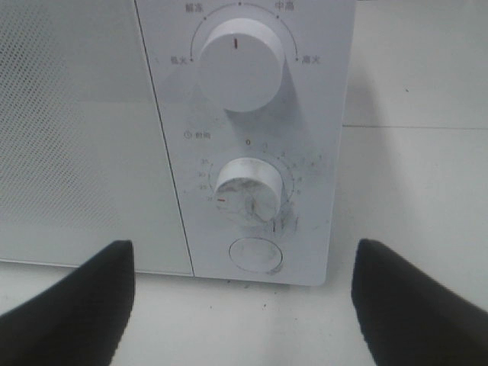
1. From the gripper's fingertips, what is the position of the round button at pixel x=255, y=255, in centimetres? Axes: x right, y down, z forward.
(0.7, 2.7, 13.5)
